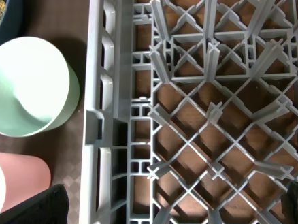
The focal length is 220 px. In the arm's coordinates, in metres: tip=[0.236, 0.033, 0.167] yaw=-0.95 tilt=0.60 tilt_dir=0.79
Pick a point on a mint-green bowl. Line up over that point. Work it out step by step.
Mint-green bowl: at (21, 85)
Going straight down, the gripper lands at: (189, 173)
Gap right in the image ≈ -0.226 m
Gap up in the image ≈ 0.112 m
Image right, in the arm's axes = (cos(yaw), sin(yaw)) = (cos(-0.95), sin(-0.95)) = (0.582, -0.813)
Image up, in the arm's axes = (-sin(yaw), cos(yaw)) = (0.813, 0.582)
Move = gap right × image right + gap up × image up = -0.226 × (0.582, -0.813) + 0.112 × (0.813, 0.582) = (-0.040, 0.249) m
Target = tip + move = (0.236, 0.033) + (-0.040, 0.249) = (0.196, 0.282) m
Distance to move = √((-0.040)² + 0.249²) = 0.252 m
Lined up to begin with (within 0.02 m)? 0.252 ≥ 0.02, so no
